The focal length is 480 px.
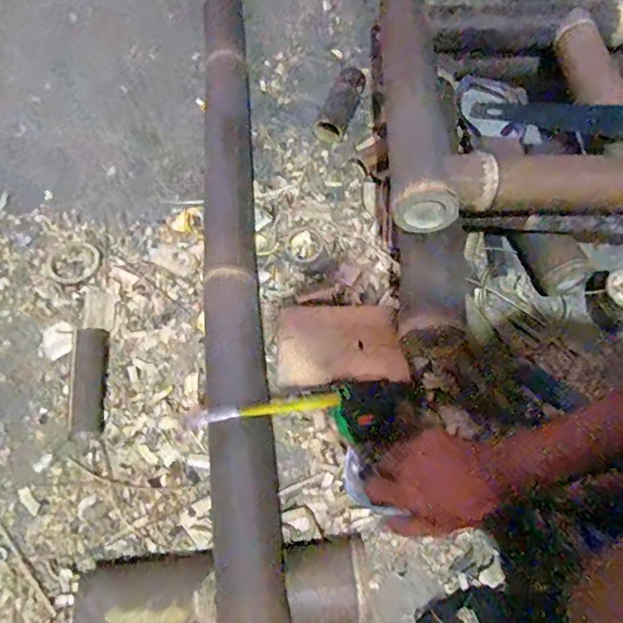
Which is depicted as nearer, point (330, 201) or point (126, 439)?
point (126, 439)

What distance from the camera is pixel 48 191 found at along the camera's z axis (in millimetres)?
771

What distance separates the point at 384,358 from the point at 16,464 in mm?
487

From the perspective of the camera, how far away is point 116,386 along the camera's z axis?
0.650 metres

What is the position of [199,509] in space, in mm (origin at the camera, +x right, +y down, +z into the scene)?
(-136, 241, 587)

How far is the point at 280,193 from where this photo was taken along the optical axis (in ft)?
2.546

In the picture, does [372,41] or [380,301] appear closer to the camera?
[380,301]

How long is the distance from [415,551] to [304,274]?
397 millimetres

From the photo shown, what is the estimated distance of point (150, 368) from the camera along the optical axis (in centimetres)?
66.6

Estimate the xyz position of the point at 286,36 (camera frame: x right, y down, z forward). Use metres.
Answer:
(-0.048, -0.527, 0.925)

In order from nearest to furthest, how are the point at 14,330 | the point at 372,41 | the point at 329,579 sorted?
1. the point at 329,579
2. the point at 14,330
3. the point at 372,41

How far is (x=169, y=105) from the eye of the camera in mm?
859

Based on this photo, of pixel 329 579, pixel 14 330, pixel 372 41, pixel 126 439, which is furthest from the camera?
pixel 372 41

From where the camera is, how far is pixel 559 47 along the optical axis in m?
0.729

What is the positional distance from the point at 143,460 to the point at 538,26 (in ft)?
2.735

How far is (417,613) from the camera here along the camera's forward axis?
54.8cm

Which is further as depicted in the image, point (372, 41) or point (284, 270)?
point (372, 41)

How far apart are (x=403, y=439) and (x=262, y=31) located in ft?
2.598

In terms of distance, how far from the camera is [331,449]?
0.619 m

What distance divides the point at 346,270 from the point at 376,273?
0.044 metres

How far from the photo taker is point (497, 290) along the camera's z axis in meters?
0.711

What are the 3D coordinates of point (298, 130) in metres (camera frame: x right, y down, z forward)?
(-0.022, -0.314, 0.838)

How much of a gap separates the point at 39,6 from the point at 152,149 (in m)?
0.480
